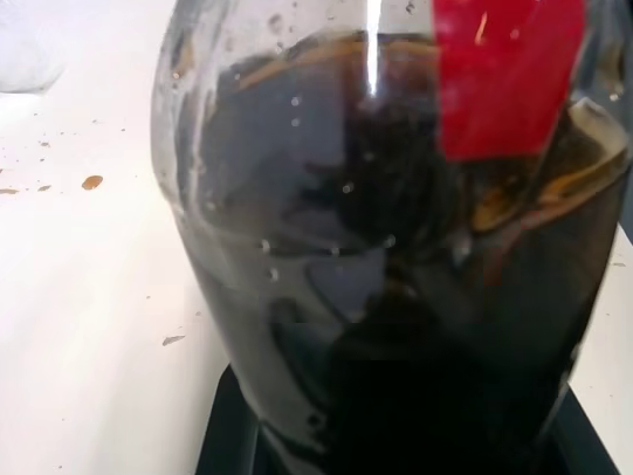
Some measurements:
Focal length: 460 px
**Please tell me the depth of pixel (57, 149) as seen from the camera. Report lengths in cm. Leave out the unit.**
23.5

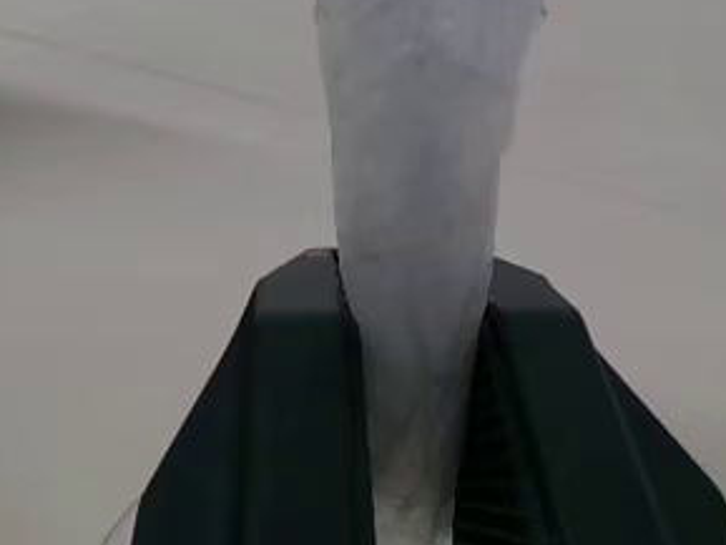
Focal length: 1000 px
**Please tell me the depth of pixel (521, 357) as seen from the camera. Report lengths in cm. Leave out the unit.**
7.3

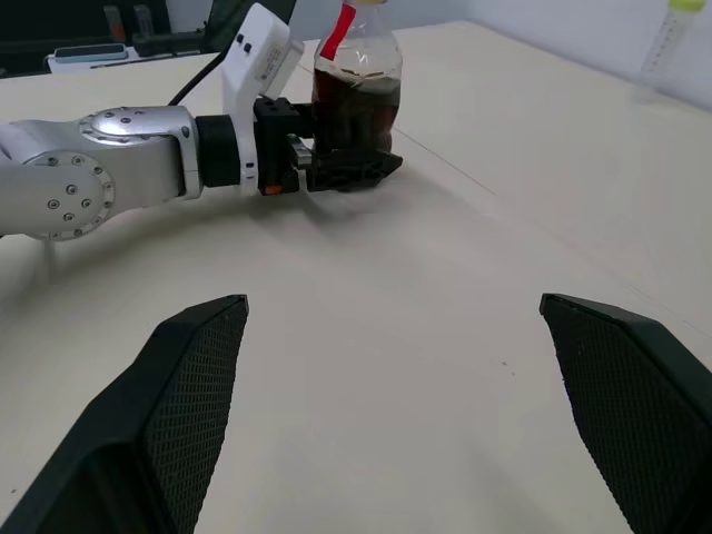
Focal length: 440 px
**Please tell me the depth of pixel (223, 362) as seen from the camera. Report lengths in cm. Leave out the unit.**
8.6

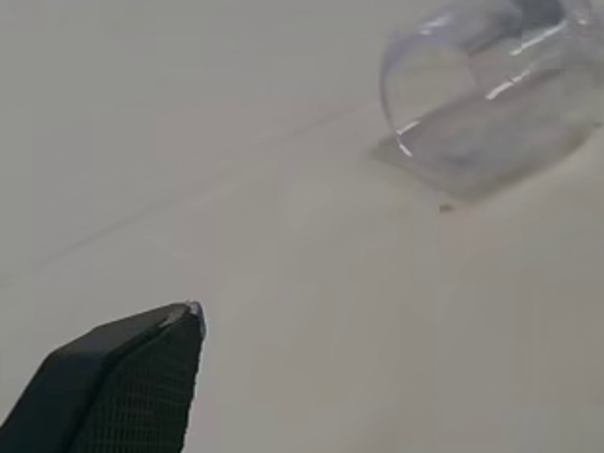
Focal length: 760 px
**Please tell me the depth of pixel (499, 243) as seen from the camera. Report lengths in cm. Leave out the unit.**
25.7

